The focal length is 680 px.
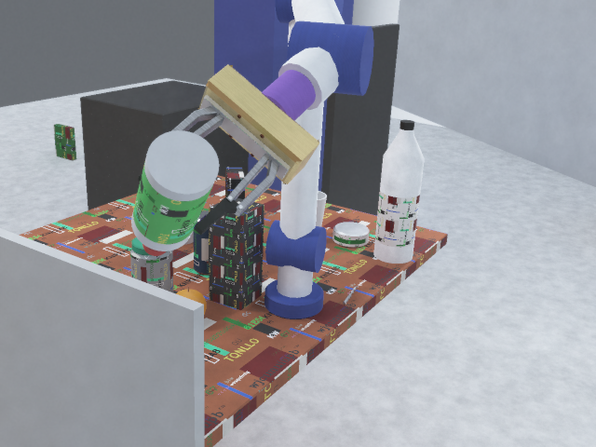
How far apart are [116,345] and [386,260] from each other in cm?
73.5

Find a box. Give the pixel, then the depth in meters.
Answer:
(237, 257), 1.251 meters

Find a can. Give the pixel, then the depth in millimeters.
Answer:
(350, 235), 1570 millimeters

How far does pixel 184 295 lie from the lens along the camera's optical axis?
1.21 m

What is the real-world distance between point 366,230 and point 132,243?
588 mm

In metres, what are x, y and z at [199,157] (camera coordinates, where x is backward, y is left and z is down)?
(-0.636, 0.092, -0.061)

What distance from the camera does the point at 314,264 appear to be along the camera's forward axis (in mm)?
1224

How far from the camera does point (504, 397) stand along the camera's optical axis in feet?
7.46

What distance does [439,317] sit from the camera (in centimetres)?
276.3

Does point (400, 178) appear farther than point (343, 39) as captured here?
Yes

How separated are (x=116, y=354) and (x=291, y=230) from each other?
40.3 cm

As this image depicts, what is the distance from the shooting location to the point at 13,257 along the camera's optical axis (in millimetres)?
1014

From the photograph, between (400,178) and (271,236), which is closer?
(271,236)

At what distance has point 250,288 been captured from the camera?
1301 mm

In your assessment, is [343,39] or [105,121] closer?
[343,39]

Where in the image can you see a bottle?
(399, 197)

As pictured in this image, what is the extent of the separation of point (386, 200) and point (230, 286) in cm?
40.9

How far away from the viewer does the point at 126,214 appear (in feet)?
5.62

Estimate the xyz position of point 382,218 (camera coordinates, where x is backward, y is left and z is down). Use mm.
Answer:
(-1497, -185, -11)

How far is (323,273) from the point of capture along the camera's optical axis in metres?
1.45
